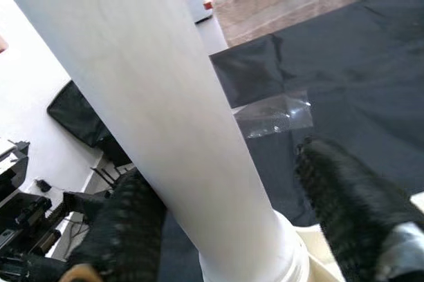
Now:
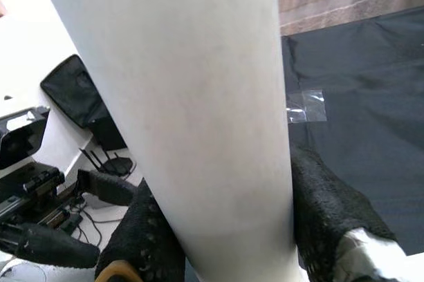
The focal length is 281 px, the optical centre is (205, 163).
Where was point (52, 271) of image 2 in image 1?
out of view
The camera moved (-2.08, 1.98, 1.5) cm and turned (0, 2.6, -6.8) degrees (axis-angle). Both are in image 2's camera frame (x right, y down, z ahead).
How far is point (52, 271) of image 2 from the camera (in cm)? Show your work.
Match in image 1: out of view, so can't triangulate
Depth ≈ 22.6 cm
